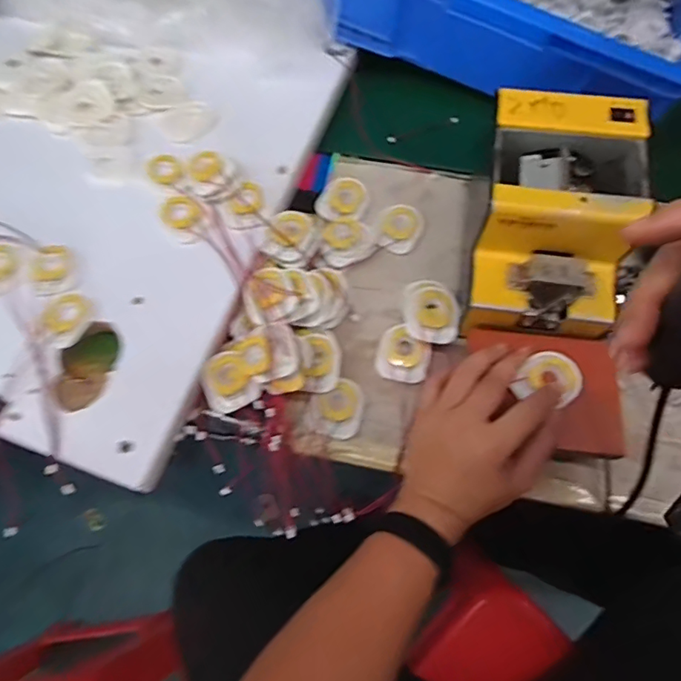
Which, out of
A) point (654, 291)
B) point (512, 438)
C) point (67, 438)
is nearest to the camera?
point (654, 291)

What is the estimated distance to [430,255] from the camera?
55.0 centimetres

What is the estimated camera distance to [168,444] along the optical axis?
18.57 inches

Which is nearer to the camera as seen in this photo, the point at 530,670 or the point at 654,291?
the point at 654,291

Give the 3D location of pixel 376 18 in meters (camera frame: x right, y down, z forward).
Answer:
(0.041, -0.369, 0.580)

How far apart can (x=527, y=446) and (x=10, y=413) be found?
45.8 cm

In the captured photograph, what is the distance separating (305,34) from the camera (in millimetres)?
605

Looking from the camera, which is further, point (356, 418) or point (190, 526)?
point (190, 526)

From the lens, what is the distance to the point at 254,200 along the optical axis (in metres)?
0.529

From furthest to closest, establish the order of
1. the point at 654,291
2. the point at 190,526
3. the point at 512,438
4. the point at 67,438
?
the point at 190,526
the point at 67,438
the point at 512,438
the point at 654,291

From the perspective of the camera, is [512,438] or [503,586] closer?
[512,438]

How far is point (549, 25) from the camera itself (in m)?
0.500

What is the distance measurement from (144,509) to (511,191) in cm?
108.6

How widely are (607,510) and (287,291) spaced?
0.350 metres

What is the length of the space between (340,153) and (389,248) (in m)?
0.146

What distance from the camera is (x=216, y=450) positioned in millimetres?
483

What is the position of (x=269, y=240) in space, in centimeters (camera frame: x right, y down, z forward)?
(-7.2, -10.2, 51.9)

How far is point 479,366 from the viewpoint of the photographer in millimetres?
435

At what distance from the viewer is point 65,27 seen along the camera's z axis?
2.029ft

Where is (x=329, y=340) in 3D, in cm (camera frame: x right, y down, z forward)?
(-1.1, 0.0, 50.0)

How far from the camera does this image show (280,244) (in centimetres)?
51.7

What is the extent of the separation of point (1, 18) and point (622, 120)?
729 mm

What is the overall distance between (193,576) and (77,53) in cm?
67.0
